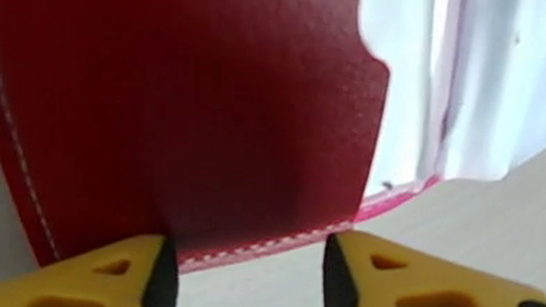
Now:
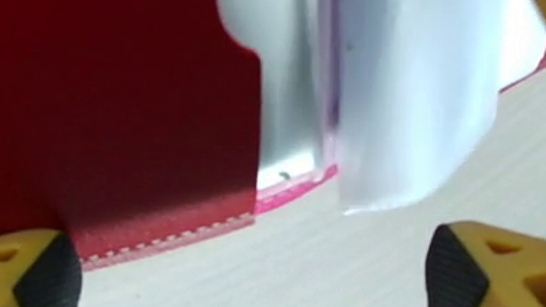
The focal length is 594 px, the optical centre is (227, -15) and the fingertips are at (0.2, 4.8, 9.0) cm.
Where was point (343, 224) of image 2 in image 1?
[426, 232]
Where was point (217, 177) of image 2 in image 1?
[326, 185]
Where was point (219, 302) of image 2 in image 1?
[304, 297]
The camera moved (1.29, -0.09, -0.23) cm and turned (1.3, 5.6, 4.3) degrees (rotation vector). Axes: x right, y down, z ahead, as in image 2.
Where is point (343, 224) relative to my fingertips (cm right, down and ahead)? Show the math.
In image 1: (426, 232)
Lens distortion: too large to triangulate
Estimated depth ≈ 12.9 cm
Right of the camera ≈ 2.7 cm
Down from the camera ≈ 5.6 cm
Offset = (right, down, depth) - fingertips = (2.7, 5.6, 12.9) - (0.2, 4.8, 9.0) = (2.5, 0.8, 3.9) cm
Between the fingers? no
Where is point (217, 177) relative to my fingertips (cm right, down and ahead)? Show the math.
In image 1: (326, 185)
Lens distortion: too large to triangulate
Estimated depth ≈ 9.8 cm
Right of the camera = (x - centre x) × depth / focal length = (217 - 227) × 9.8 / 594 = -0.2 cm
Down from the camera = (y - centre y) × depth / focal length = (177 - (-15)) × 9.8 / 594 = 3.2 cm
Offset = (right, down, depth) - fingertips = (-0.2, 3.2, 9.8) - (0.2, 4.8, 9.0) = (-0.4, -1.6, 0.8) cm
Between the fingers? maybe
